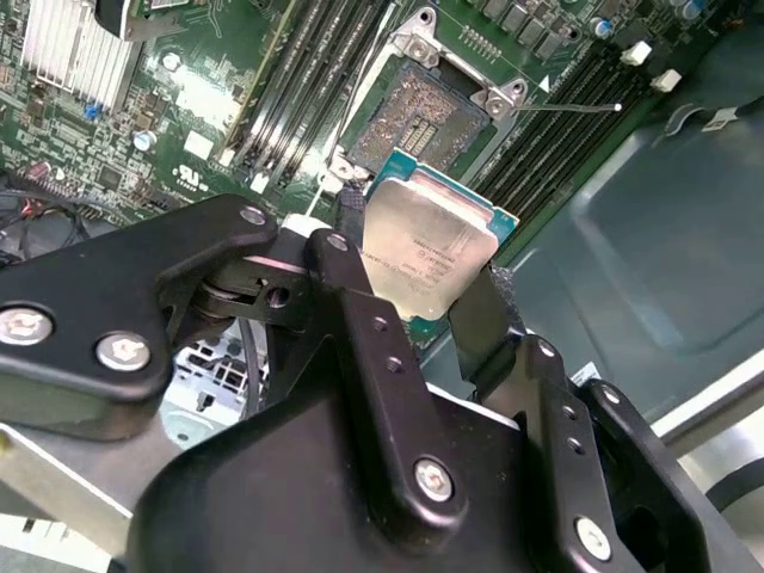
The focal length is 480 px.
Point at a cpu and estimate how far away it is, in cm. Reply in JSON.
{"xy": [431, 238], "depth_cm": 14.5}
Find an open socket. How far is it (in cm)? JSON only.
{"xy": [424, 115], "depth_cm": 23.5}
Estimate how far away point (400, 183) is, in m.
0.136
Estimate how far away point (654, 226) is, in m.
0.205
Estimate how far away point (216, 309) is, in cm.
10.1
